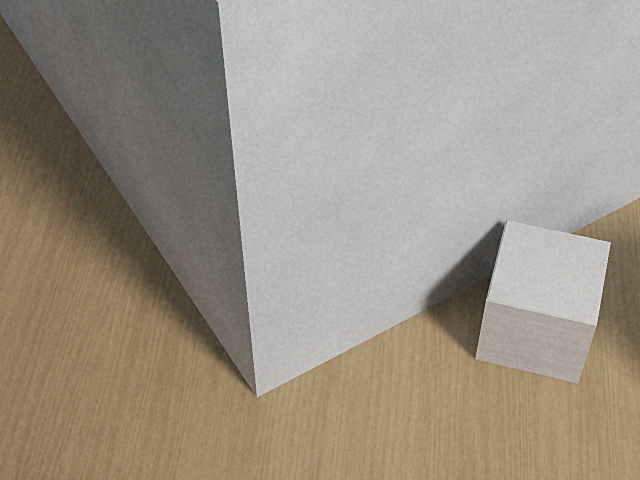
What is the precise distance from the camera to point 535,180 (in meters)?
0.50

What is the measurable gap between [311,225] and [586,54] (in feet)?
0.44

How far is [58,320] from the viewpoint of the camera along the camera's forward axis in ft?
1.72

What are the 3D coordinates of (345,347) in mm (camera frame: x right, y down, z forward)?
(12, 49, 509)

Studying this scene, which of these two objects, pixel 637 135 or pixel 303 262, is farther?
pixel 637 135

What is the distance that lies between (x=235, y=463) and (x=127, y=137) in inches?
6.04

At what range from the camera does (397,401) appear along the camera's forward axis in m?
0.49

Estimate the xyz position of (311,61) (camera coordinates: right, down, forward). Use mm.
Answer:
(-3, -58, 365)

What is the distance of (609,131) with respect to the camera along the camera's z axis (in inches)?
19.86

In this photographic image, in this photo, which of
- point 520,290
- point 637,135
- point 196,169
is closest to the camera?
point 196,169

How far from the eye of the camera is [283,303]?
1.493 ft

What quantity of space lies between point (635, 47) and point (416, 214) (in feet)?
0.38

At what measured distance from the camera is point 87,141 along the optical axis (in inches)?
23.36

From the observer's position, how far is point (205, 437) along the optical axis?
0.48 meters

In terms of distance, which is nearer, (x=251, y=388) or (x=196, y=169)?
(x=196, y=169)

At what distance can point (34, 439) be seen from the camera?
0.48m

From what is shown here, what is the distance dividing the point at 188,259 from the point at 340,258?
3.20 inches

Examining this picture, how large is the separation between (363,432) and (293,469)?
0.115ft

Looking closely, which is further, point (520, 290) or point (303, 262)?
point (520, 290)

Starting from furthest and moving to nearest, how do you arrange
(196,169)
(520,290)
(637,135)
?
(637,135) > (520,290) > (196,169)

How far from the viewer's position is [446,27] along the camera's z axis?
390 millimetres

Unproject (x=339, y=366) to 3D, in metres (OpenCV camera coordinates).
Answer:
(0.009, 0.057, 0.506)

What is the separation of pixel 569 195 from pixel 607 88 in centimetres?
6.5
